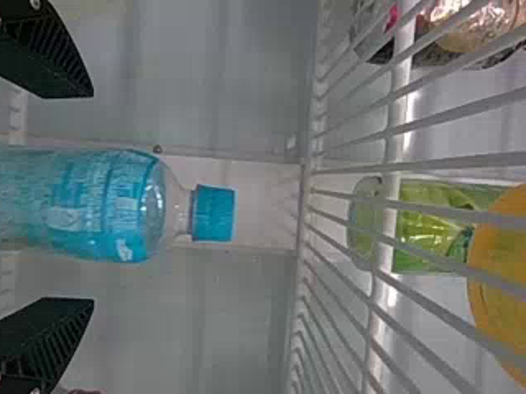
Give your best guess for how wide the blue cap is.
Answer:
Approx. 0.022 m
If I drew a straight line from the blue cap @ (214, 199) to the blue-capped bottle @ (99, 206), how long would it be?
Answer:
Approx. 0.059 m
